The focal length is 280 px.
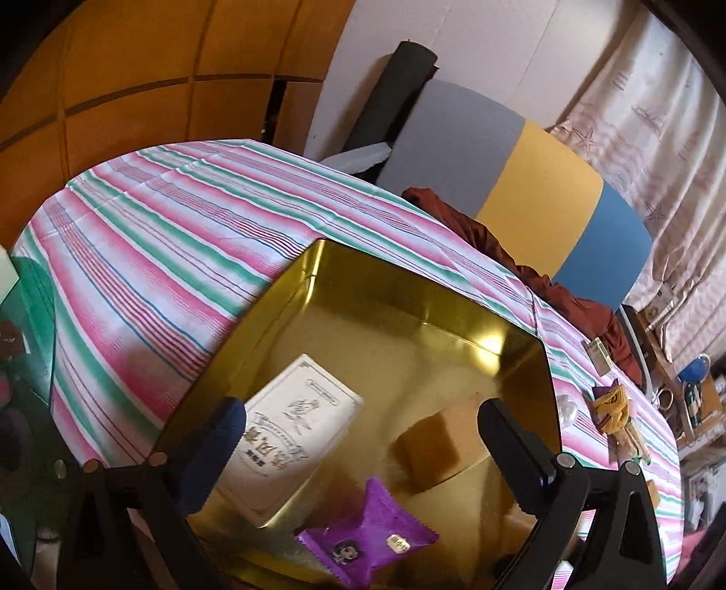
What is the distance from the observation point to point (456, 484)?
191 millimetres

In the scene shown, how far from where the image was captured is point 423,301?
0.29 metres

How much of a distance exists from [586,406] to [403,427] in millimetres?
326

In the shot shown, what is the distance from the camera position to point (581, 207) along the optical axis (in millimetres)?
705

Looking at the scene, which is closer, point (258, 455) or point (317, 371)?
point (258, 455)

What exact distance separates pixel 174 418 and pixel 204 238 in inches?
9.52

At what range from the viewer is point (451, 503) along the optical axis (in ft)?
0.58

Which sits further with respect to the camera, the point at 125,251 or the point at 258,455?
the point at 125,251

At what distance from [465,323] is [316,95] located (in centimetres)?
131.0

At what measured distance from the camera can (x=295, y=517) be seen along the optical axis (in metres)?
0.15

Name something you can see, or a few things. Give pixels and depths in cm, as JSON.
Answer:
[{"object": "white printed box", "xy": [290, 435], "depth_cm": 13.2}, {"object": "striped tablecloth", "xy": [150, 253], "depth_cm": 24.5}, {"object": "open gold tin", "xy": [458, 368], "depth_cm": 27.4}, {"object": "purple snack packet", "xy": [367, 535], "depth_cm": 11.4}, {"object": "tan sponge block", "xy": [426, 446], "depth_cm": 17.3}]

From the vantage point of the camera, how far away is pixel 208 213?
32.0 cm

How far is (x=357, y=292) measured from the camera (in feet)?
0.98

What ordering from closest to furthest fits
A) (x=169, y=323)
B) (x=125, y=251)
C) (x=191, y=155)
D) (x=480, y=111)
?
(x=169, y=323) → (x=125, y=251) → (x=191, y=155) → (x=480, y=111)

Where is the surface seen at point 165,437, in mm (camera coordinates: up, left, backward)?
(-64, 103, -110)

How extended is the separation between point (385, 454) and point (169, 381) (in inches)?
6.99

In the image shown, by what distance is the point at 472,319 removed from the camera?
0.929ft

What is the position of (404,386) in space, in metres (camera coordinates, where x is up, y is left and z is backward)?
(-0.062, -0.039, -0.241)
